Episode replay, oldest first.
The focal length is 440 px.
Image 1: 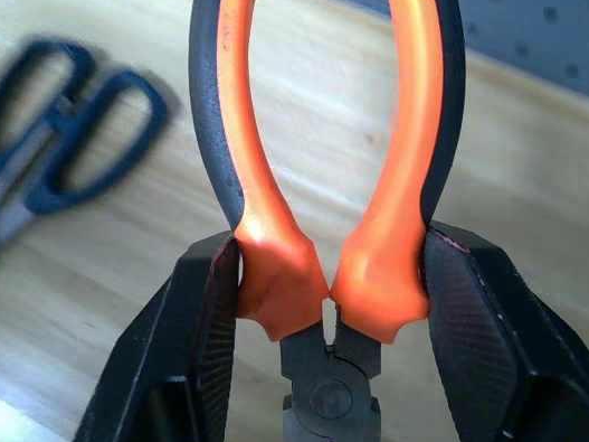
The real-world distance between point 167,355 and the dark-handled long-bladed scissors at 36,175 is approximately 163 millimeters.
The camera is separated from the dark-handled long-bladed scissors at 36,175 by 189 millimeters.
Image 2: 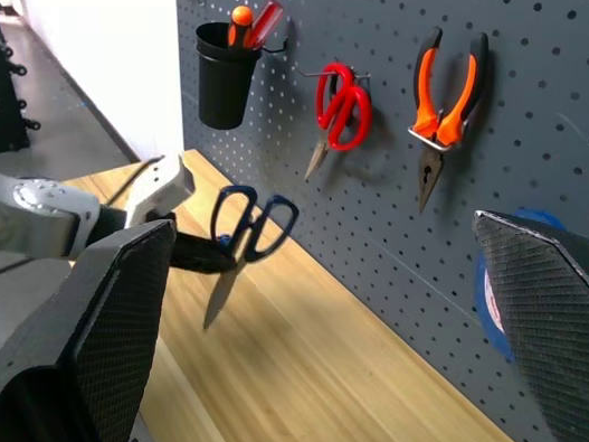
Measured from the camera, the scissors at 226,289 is 495 millimeters away.
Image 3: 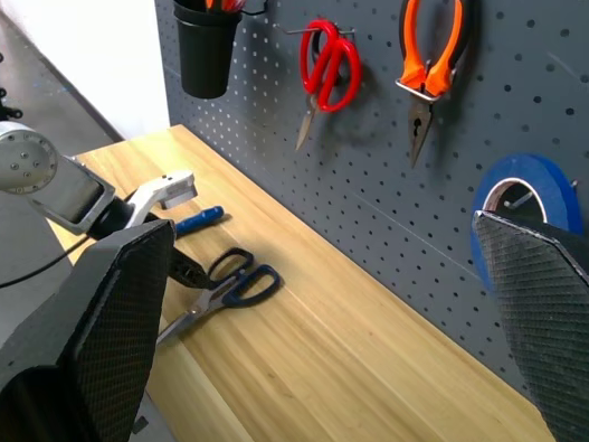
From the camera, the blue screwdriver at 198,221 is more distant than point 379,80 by 175 millimeters.
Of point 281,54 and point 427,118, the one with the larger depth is point 281,54.
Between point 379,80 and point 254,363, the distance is 314 millimeters.
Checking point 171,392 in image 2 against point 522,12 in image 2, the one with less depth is point 522,12 in image 2.
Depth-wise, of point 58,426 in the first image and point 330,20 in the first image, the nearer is point 58,426 in the first image.
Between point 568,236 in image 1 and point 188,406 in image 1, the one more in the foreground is point 188,406 in image 1.
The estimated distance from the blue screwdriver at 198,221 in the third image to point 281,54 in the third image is 247 millimeters.
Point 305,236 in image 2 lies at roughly 658 millimeters from the camera.
